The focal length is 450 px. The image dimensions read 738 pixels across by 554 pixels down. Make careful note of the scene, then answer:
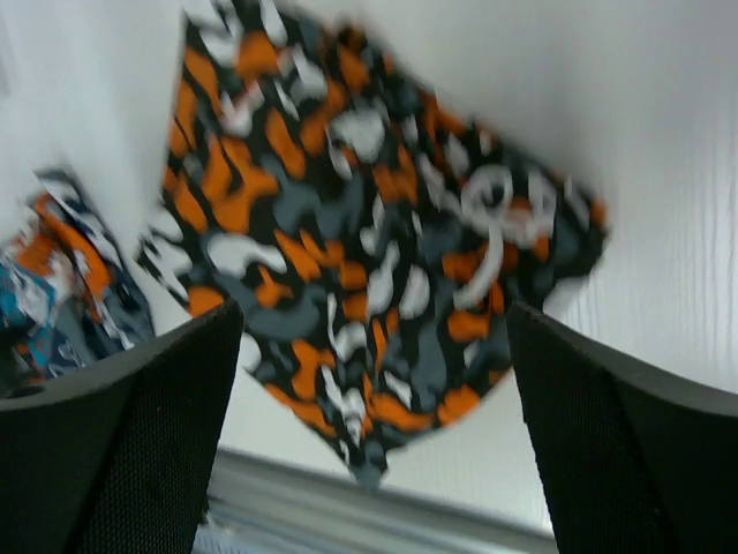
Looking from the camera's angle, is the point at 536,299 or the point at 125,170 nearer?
the point at 536,299

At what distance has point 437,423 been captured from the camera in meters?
0.291

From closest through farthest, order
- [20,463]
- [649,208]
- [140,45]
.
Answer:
[20,463], [649,208], [140,45]

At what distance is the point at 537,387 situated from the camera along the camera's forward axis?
0.125 metres

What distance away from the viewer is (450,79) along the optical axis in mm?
269

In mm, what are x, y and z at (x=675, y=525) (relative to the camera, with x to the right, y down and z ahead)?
(48, 39, 71)

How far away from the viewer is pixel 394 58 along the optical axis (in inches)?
11.09

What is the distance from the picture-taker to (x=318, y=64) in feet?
0.889

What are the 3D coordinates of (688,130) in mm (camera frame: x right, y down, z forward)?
(157, -73, 223)

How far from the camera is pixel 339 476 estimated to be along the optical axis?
382 millimetres

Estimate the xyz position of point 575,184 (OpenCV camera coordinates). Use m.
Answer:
(0.111, -0.051, 0.245)

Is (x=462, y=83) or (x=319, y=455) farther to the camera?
(x=319, y=455)

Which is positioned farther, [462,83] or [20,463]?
[462,83]

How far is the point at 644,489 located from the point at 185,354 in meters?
0.101

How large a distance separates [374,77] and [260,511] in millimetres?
403

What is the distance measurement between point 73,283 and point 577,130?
473mm

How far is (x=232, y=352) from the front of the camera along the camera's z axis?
14.5cm

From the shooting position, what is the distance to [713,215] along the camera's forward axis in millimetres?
225

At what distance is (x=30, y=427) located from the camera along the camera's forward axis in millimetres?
66

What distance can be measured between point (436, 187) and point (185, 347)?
181mm

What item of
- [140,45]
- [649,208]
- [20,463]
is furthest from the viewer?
[140,45]

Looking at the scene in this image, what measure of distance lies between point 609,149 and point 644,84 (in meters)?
0.034

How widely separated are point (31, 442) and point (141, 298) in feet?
1.388
